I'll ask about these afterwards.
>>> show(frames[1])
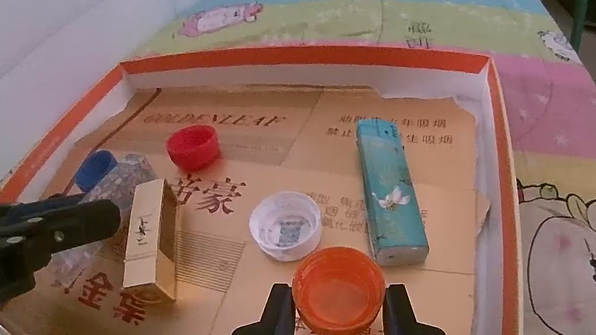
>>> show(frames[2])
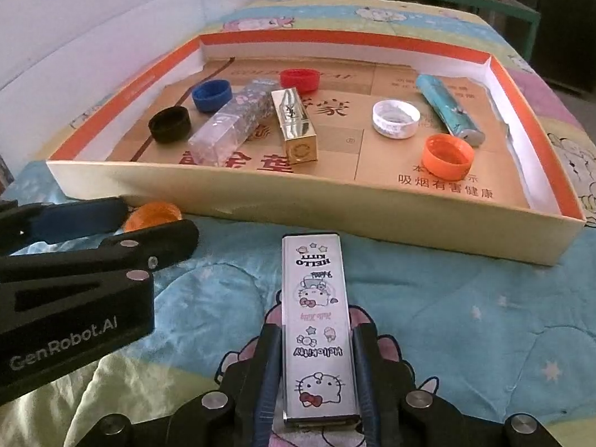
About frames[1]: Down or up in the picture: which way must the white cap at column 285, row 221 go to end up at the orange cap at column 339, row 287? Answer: down
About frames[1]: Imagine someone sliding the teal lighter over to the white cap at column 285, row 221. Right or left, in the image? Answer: left
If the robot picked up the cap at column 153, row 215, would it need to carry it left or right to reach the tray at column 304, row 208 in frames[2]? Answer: right
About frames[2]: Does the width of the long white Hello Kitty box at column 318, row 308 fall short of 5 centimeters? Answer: yes
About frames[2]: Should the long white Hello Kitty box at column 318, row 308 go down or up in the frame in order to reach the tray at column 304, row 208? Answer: up
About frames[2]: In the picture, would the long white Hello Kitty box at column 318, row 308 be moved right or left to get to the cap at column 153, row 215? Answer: left
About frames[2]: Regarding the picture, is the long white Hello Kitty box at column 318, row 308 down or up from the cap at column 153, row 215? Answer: down
